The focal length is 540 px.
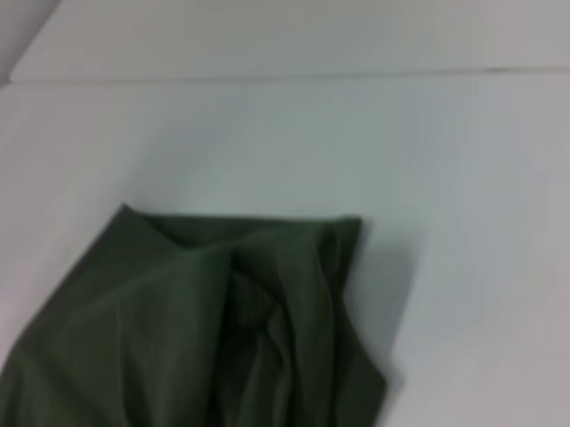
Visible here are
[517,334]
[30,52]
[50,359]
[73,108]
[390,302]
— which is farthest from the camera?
[30,52]

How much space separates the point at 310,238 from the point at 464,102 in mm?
153

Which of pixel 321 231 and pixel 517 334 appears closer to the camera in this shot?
pixel 517 334

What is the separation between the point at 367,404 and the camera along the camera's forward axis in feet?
0.986

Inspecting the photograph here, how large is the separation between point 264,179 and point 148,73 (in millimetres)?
264

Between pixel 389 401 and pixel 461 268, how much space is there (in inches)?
3.50

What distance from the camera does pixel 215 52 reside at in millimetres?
579

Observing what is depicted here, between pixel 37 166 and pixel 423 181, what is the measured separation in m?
0.460

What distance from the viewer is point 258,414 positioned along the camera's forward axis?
0.996 feet

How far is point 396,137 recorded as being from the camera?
1.317 ft

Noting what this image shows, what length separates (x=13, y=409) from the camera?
41.1 cm

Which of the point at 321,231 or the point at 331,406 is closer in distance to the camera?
the point at 331,406

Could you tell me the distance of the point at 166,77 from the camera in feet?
1.961

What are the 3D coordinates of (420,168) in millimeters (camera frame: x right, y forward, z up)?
(91, 377, 33)

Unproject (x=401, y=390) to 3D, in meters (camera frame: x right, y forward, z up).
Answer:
(0.061, 0.300, -0.096)

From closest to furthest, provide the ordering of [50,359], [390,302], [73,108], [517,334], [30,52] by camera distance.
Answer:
[517,334]
[390,302]
[50,359]
[73,108]
[30,52]

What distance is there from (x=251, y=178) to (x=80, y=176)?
0.226 meters

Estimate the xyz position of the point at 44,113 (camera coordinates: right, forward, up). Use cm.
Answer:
(-31.1, 68.9, 12.9)

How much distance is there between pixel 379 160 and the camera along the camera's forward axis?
397 mm

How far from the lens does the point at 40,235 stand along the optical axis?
550 millimetres

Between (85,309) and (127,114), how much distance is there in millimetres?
252

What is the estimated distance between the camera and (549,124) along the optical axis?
34.9 cm
